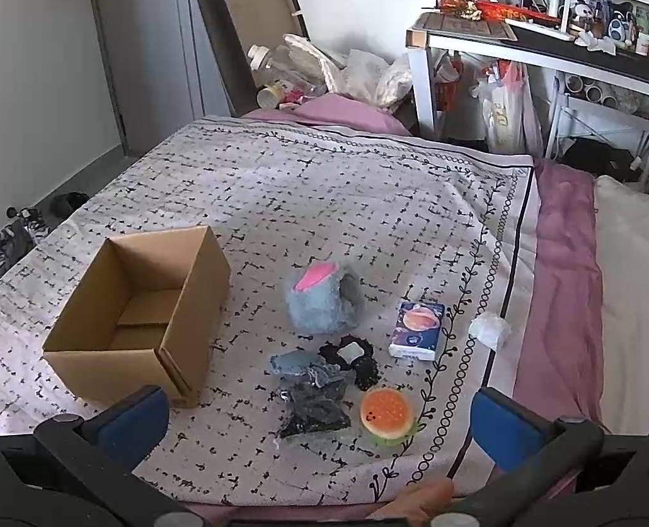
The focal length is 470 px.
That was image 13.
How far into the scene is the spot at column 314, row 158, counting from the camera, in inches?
Approximately 34.2 in
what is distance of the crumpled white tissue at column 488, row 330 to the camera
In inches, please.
Approximately 19.6 in
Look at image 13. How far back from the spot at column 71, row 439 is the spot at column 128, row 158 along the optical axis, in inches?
Approximately 73.7 in
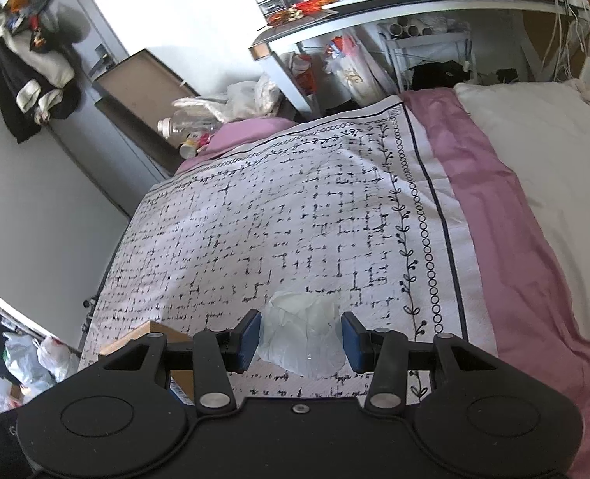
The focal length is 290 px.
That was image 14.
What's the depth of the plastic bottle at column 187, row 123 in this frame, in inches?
Approximately 34.8 in
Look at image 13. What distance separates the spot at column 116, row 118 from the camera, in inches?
Approximately 73.9 in
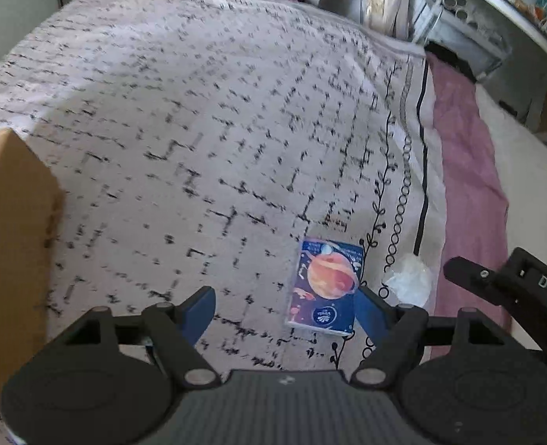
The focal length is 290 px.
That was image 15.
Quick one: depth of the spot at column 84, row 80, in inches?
Approximately 11.4 in
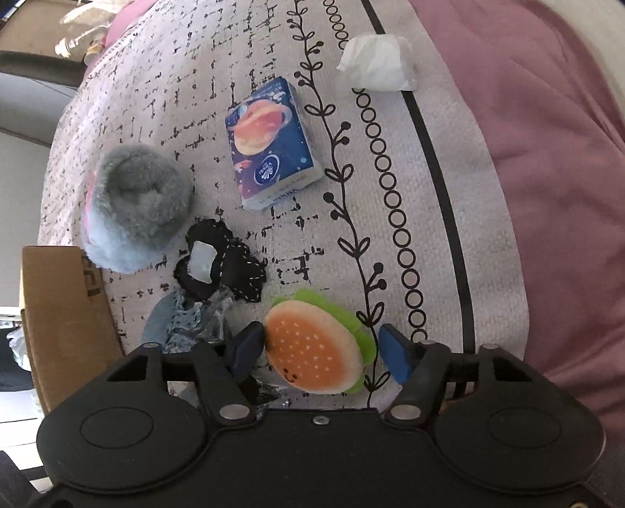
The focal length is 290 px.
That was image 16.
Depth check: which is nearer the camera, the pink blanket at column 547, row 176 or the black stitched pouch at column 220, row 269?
The pink blanket
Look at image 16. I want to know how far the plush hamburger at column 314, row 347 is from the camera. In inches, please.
Approximately 4.6 in
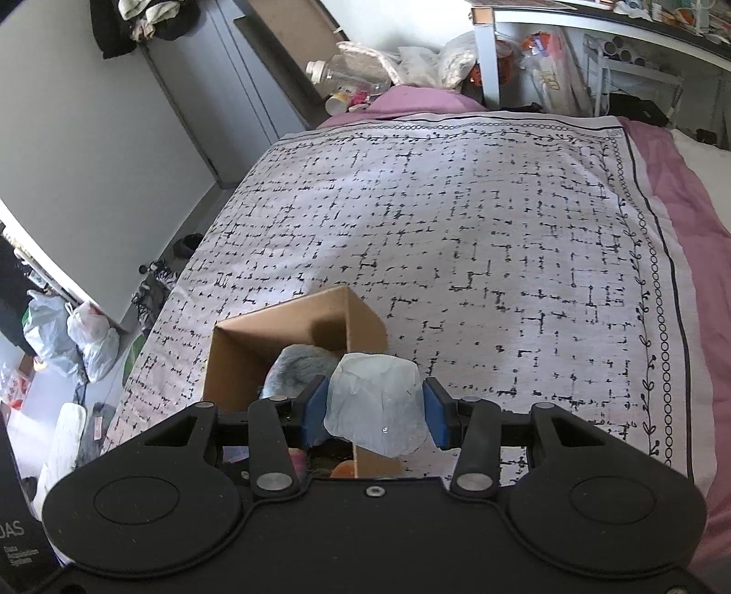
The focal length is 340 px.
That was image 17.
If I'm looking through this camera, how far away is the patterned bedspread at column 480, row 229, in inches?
Approximately 15.6 in
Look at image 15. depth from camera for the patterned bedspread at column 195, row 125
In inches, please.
Approximately 10.6 in
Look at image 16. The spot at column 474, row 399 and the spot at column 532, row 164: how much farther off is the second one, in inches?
Approximately 2.2 in
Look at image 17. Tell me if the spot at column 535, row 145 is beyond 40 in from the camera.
No
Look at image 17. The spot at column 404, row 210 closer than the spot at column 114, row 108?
Yes
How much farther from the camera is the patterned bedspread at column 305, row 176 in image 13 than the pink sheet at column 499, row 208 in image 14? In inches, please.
20.6 in
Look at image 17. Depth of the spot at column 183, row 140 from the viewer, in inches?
Approximately 53.2 in
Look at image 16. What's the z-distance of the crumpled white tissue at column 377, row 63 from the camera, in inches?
Approximately 5.2 in
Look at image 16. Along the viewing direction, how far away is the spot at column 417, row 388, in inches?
Approximately 2.6 in
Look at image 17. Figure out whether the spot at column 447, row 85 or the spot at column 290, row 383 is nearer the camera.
The spot at column 290, row 383
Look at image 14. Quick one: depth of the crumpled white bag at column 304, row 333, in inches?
Approximately 4.9 in
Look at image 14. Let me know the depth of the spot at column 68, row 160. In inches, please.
Approximately 50.8 in
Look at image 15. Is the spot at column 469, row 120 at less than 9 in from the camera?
No
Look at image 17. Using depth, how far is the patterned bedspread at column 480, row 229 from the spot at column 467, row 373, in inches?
Approximately 7.3 in
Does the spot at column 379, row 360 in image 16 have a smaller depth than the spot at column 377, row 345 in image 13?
Yes
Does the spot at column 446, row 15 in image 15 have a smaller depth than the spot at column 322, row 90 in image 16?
No
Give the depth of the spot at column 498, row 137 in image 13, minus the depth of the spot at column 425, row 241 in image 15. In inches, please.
33.8 in
